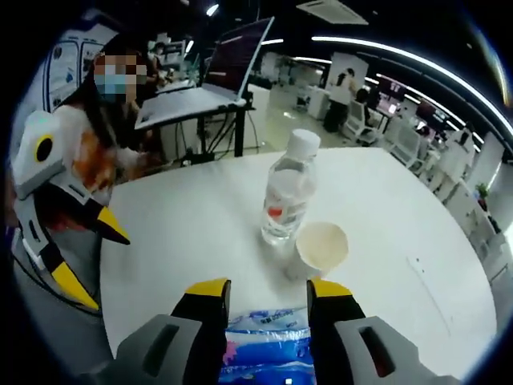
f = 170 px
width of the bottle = 5.8 cm
